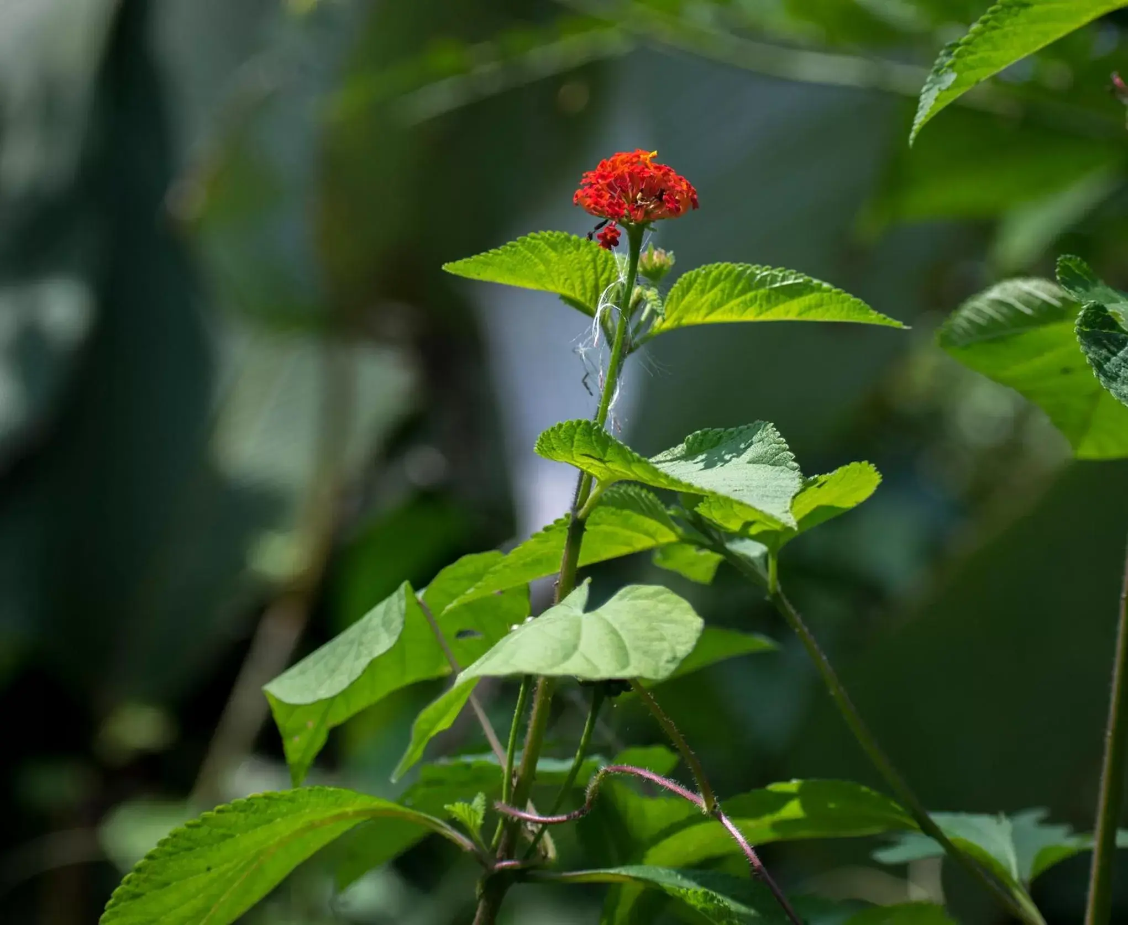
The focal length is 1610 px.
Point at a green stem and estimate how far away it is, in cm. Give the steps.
Position in the image: (576, 763)
Edge pixels: (531, 855), (603, 690)
Apparent size = √((603 - 531)² + (855 - 690)²) = 180 px
Real size ≈ 4.2 cm
Depth = focal length · real size / apparent size = 1610 · 4.2 / 180 = 37.6 cm
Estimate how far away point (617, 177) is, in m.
0.380
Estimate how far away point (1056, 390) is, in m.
0.447
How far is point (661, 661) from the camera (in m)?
0.318
